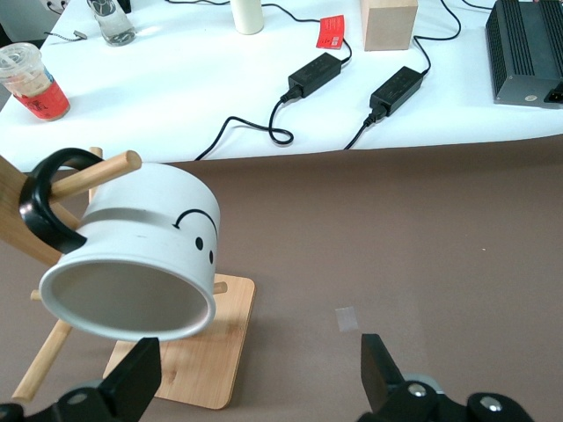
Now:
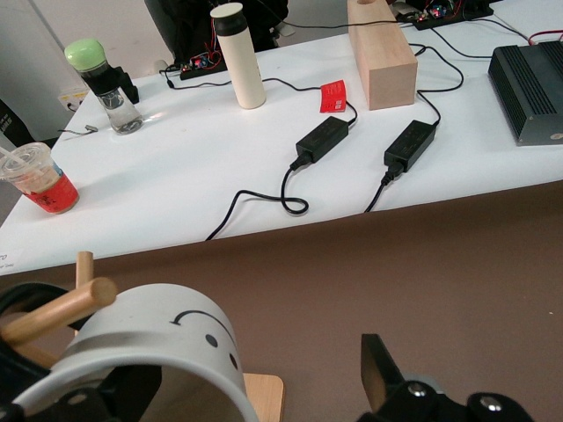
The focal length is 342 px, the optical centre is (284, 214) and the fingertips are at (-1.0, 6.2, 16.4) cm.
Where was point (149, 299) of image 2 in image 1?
[163, 184]
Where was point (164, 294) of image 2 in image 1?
[177, 183]
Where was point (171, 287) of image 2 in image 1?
[185, 176]
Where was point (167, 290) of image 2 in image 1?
[180, 179]
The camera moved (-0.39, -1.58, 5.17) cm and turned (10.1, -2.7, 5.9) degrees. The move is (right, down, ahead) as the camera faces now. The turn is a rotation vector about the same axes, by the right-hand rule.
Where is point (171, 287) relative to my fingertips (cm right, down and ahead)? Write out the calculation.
Same point in image 1: (185, 176)
Lens distortion: small
With the camera's turn undone = (185, 176) rotated by (-10.1, 2.7, -5.9) degrees = (202, 246)
Parallax in y = 246 − 287 = -41 px
Pixels from centre = 246 − 214 = 32 px
Depth = (focal length × move down − pixels from centre × move ahead) / parallax = (342 × (-1.58) − 32 × 5.17) / (-41) = (-540.36 − 165.44) / (-41) = -705.8 / (-41) = 17.2 cm
Right of the camera = (x − centre x) × depth / focal length = (171 − 284) × 17.2 / 342 = -5.7 cm
Down from the camera = (y − centre y) × depth / focal length = (287 − 214) × 17.2 / 342 = 3.7 cm
From the fingertips = (right, down, depth) − fingertips = (-5.7, 3.7, 17.2) − (-1.0, 6.2, 16.4) = (-4.7, -2.5, 0.8) cm
If I closed now, would that point be between the fingertips? no
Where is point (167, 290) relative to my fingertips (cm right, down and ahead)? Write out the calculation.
Same point in image 1: (180, 179)
Lens distortion: small
With the camera's turn undone = (180, 179) rotated by (-10.1, 2.7, -5.9) degrees = (197, 249)
Parallax in y = 249 − 290 = -41 px
Pixels from centre = 249 − 214 = 35 px
Depth = (focal length × move down − pixels from centre × move ahead) / parallax = (342 × (-1.58) − 35 × 5.17) / (-41) = (-540.36 − 180.95) / (-41) = -721.31 / (-41) = 17.6 cm
Right of the camera = (x − centre x) × depth / focal length = (167 − 284) × 17.6 / 342 = -6.0 cm
Down from the camera = (y − centre y) × depth / focal length = (290 − 214) × 17.6 / 342 = 3.9 cm
From the fingertips = (right, down, depth) − fingertips = (-6.0, 3.9, 17.6) − (-1.0, 6.2, 16.4) = (-5.0, -2.3, 1.2) cm
If I closed now, would that point be between the fingertips? no
